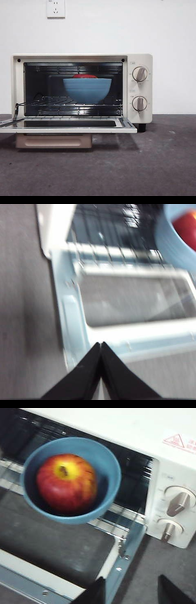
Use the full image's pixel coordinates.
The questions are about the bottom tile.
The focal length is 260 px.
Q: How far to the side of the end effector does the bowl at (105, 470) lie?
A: 0.034 metres to the left to line up with the bowl at (105, 470).
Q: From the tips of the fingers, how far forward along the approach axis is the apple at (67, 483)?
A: 0.199 metres along the approach axis.
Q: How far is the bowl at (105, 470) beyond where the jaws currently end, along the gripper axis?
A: 0.253 metres more.
